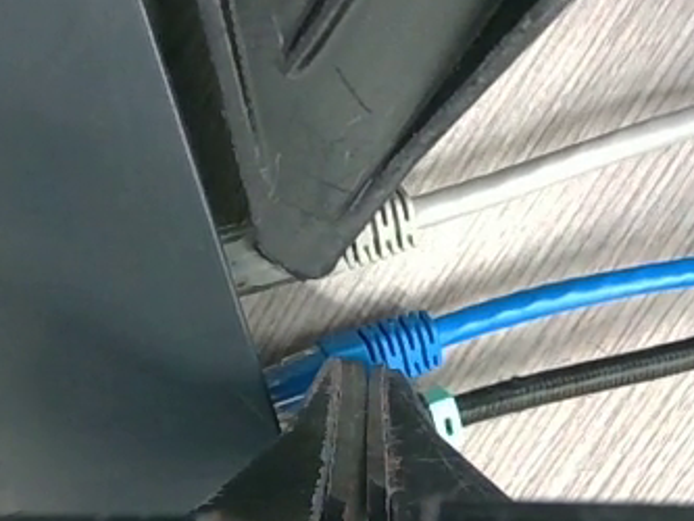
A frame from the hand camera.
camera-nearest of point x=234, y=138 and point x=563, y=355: point x=234, y=138
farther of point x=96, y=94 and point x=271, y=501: point x=96, y=94
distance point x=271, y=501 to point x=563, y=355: 4.4in
